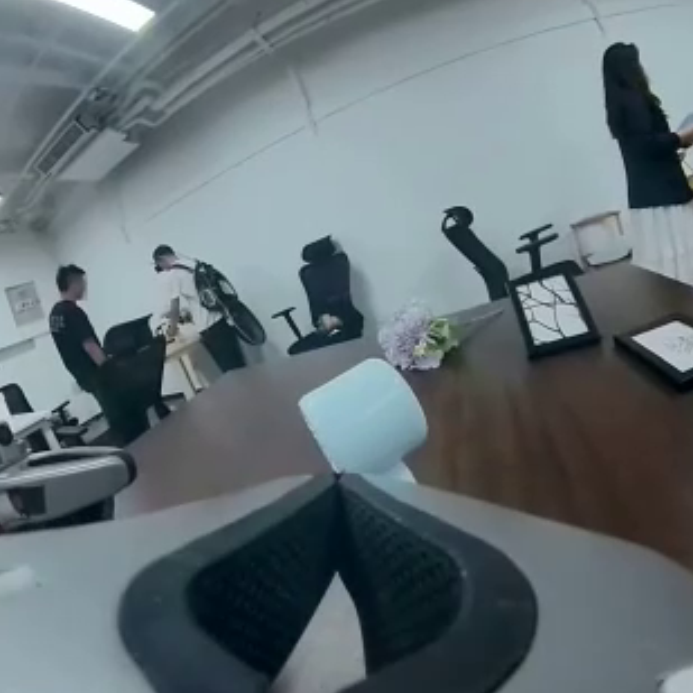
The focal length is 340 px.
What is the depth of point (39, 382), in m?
3.73
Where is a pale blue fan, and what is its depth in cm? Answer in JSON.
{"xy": [366, 413], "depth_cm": 17.4}
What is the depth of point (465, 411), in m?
0.42
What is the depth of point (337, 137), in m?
2.67
